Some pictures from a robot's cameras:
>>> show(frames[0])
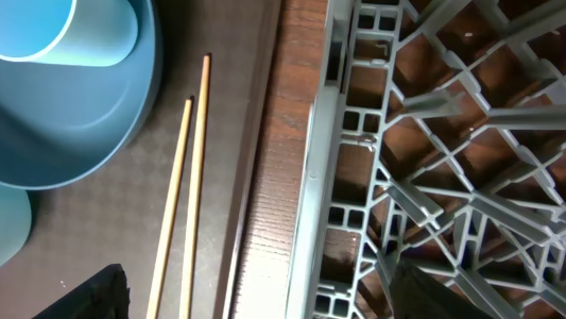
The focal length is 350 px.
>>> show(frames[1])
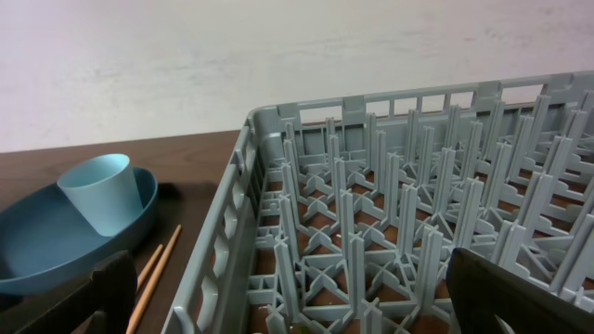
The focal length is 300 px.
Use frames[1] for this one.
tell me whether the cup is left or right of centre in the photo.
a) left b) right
a) left
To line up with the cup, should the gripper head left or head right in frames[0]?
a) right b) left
b) left
